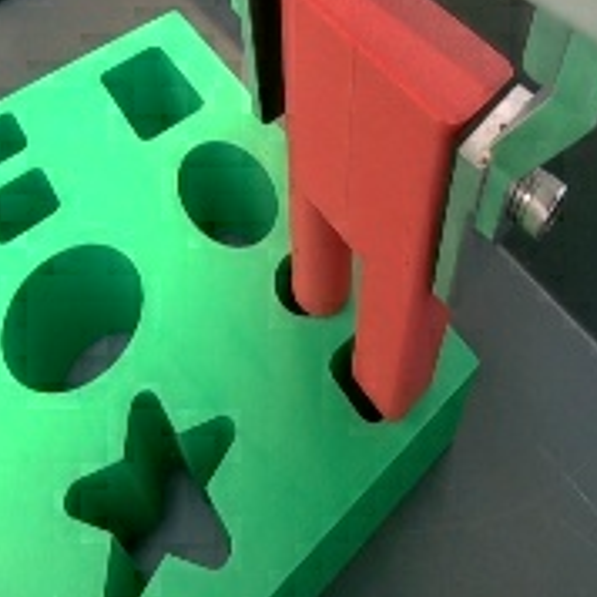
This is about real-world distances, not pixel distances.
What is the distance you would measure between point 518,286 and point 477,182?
18.0 centimetres

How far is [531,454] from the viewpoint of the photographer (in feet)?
0.739

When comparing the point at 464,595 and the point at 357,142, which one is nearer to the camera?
the point at 357,142

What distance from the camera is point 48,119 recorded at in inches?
10.33

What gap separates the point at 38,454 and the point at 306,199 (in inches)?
4.39

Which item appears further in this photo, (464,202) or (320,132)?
(320,132)

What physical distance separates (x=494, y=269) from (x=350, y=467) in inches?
5.48

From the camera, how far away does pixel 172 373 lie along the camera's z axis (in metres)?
0.195

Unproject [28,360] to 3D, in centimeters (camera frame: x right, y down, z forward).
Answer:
(-11.0, 1.9, 22.3)

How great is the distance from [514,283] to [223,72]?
0.571ft

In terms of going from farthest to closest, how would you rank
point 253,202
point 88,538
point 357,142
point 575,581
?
point 253,202
point 575,581
point 88,538
point 357,142

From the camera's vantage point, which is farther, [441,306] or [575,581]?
[575,581]

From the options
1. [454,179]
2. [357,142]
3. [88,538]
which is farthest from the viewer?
[88,538]

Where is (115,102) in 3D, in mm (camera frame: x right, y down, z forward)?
(-91, -74, 267)

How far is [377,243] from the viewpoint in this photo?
0.459ft

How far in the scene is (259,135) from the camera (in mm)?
251

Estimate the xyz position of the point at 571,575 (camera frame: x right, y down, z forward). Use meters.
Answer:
(0.109, 0.083, 0.202)

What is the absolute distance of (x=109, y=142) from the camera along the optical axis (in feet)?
0.831

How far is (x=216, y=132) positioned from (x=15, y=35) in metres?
0.224

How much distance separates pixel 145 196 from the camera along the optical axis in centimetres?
23.6

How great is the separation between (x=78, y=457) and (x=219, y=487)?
0.161 ft

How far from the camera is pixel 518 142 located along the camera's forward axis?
9.8 cm

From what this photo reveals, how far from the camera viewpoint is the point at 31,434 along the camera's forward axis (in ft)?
0.616
